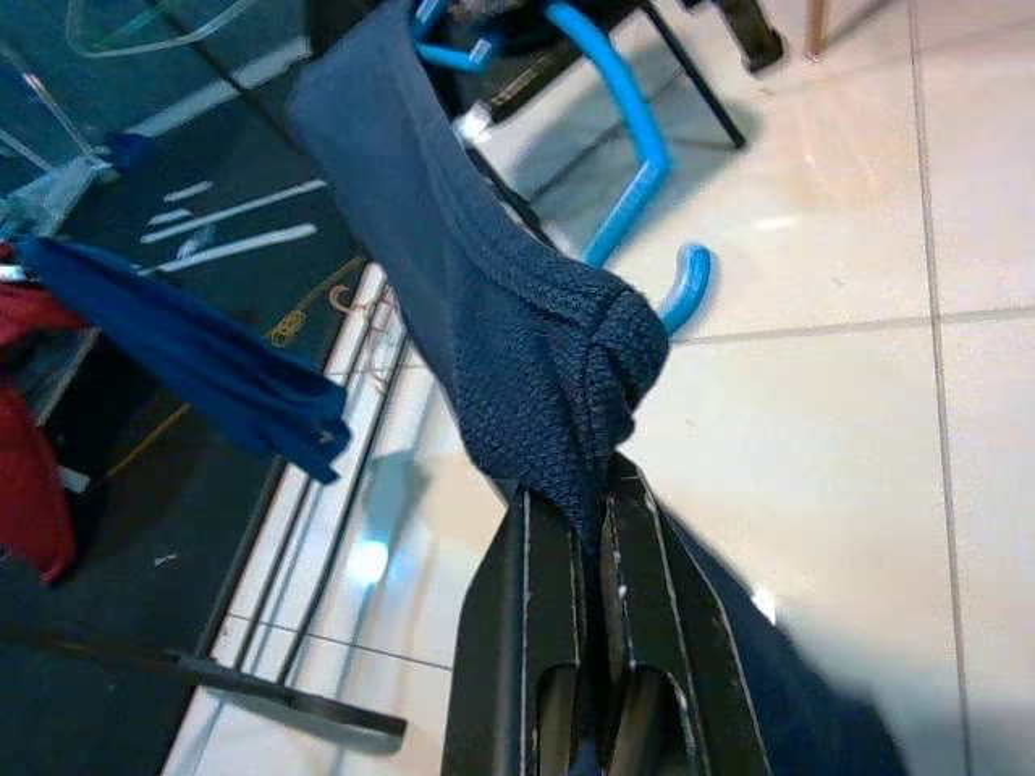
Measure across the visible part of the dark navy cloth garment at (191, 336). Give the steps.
Physical size ≈ 11.5 cm
Endpoints: (163, 383), (209, 308)
Size in the image = sqrt((209 - 163)^2 + (383 - 308)^2) = 88 px
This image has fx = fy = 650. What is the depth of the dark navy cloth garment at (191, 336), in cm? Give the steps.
Depth = focal length * physical size / size in the image = 650 * 11.5 / 88 = 84.9 cm
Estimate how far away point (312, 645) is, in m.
1.064
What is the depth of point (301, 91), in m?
0.248
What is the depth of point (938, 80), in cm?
108.6
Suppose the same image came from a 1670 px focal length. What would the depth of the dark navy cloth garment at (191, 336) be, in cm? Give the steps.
Depth = focal length * physical size / size in the image = 1670 * 11.5 / 88 = 218.2 cm
